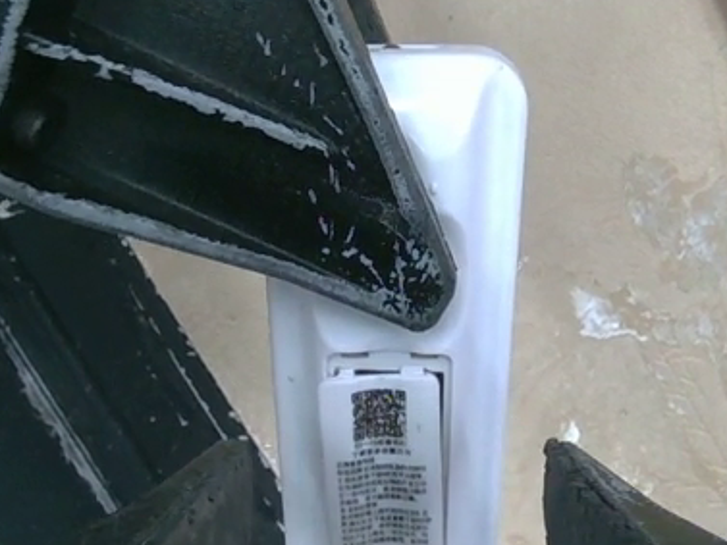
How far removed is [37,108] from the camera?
0.13m

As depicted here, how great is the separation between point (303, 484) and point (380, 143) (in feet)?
0.23

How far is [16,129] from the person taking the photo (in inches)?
4.91

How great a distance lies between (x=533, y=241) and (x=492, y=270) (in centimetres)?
18.6

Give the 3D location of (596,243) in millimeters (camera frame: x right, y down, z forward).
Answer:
(92, -11, 325)

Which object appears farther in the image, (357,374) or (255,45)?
(357,374)

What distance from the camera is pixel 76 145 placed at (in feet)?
0.43

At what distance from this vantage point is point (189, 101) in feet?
0.42

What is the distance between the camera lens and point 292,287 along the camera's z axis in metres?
0.15

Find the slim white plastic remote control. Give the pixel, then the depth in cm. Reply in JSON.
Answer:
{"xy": [477, 226], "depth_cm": 14.3}

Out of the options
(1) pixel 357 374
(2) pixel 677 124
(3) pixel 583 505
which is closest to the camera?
(3) pixel 583 505

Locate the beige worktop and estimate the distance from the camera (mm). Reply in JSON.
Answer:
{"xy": [618, 72], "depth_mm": 324}

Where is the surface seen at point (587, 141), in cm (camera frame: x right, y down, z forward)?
(8.7, -5.1, 32.5)

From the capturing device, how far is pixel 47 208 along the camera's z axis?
0.431ft

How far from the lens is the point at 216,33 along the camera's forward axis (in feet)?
0.41

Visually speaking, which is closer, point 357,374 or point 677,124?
point 357,374

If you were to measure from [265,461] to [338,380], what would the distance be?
192 mm

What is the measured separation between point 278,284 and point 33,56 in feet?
0.18

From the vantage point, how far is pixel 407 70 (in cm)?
13.9
